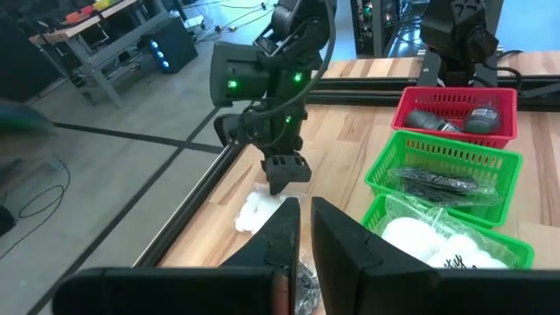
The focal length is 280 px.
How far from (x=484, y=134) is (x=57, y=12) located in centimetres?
383.9

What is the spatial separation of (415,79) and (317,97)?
0.660ft

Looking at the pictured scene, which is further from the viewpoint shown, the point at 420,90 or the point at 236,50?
the point at 420,90

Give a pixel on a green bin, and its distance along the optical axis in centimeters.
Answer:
(437, 178), 33.0 centimeters

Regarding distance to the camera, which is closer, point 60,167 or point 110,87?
point 60,167

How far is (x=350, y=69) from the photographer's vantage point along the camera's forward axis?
695mm

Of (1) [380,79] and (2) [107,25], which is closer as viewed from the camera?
(1) [380,79]

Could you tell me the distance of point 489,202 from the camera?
0.30m

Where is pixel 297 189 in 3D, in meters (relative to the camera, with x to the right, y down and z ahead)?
(0.027, 0.048, 0.468)

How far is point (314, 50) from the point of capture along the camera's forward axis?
33.8 centimetres

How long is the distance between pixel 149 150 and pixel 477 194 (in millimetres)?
2443

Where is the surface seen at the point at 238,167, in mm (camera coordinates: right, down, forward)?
(-84, 14, 549)

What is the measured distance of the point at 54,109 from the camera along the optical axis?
3674mm

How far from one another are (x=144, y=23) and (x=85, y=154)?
1662 mm

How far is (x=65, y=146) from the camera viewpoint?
2.85 m

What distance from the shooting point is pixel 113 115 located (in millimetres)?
3048

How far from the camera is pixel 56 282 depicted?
5.315ft

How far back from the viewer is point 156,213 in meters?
1.79
